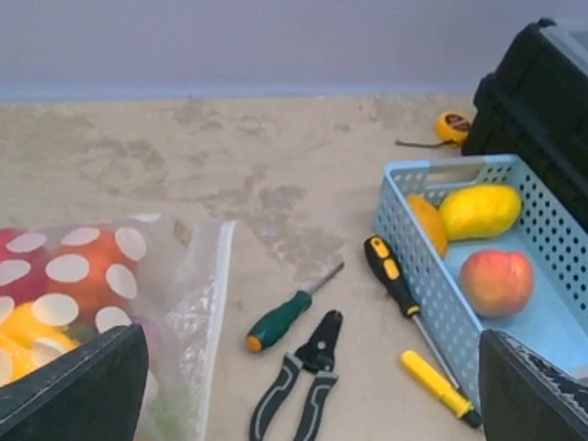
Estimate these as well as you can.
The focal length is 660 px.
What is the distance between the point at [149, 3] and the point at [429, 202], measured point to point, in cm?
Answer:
My estimate is 40.3 centimetres.
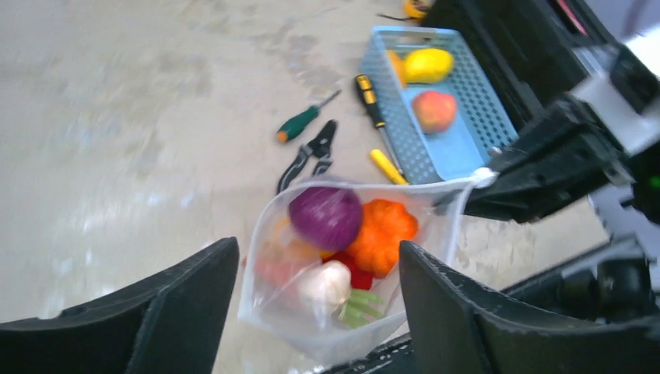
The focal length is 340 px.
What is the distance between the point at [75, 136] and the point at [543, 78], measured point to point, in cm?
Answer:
My estimate is 68.2 centimetres.
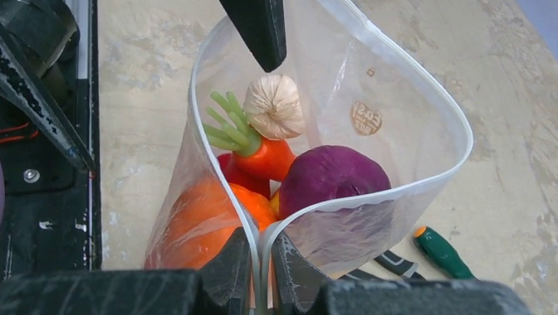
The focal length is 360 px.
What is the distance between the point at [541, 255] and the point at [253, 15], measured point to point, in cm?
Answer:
My estimate is 46.2 centimetres.
